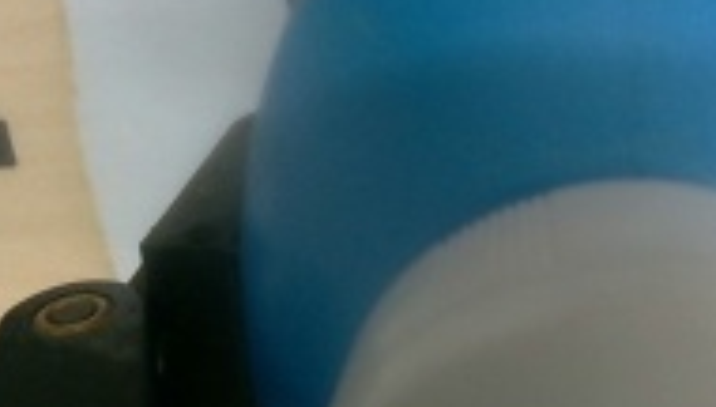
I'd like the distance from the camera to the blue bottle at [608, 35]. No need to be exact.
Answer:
That's 7 cm.
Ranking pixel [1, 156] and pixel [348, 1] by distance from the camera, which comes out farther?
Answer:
It's pixel [1, 156].
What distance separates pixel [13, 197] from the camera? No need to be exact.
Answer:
That's 39 cm.
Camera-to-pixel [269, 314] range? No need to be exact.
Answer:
9 cm or so.
